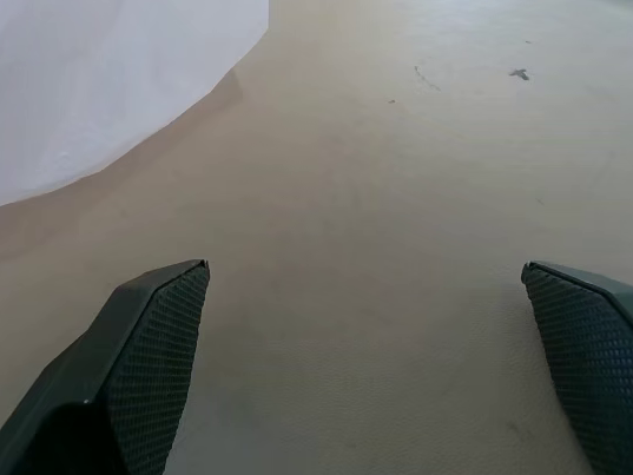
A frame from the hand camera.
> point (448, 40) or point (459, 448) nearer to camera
point (459, 448)
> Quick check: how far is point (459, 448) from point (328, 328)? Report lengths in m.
0.036 m
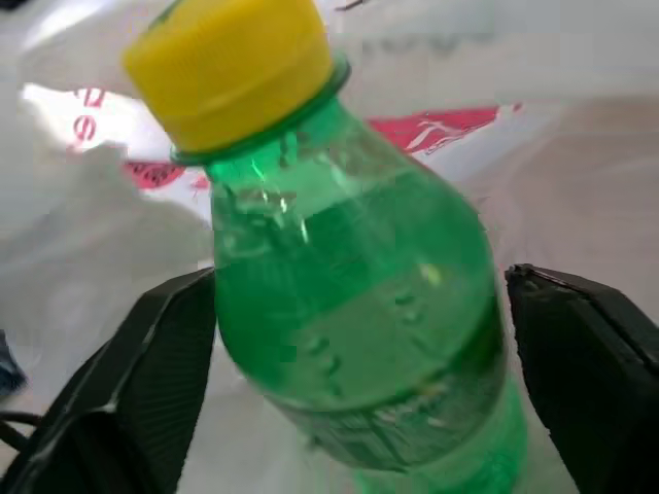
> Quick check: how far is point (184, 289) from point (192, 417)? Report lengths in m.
0.024 m
